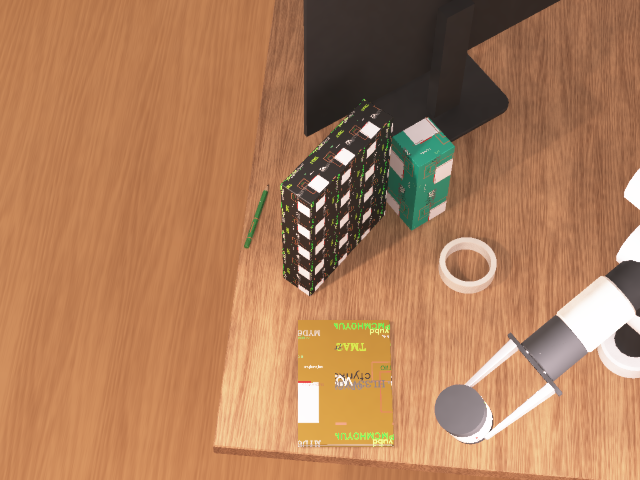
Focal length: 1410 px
> Is the box seen at (335,196) or the surface at (83,231) the nearer one?
box seen at (335,196)
> Please compute the straight-line distance between the pencil seen at (256,218) and the box seen at (335,196). [cm]
27
> What's the distance to the pencil seen at (256,218) from the camera position, in cm?
237
> What depth would a depth sensor at the camera report for the surface at (369,473), in cm?
301
> Estimate the camera's range to the surface at (355,471). [cm]
301
